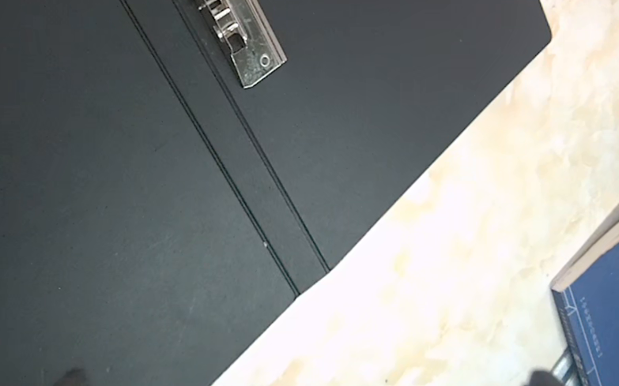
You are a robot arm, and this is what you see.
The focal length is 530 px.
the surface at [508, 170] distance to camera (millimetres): 370
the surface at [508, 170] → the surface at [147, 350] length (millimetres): 253
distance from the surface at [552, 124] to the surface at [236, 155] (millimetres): 250
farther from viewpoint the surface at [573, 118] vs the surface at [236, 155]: surface at [573, 118]
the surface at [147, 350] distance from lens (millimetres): 255
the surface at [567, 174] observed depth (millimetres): 406
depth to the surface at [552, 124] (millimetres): 388
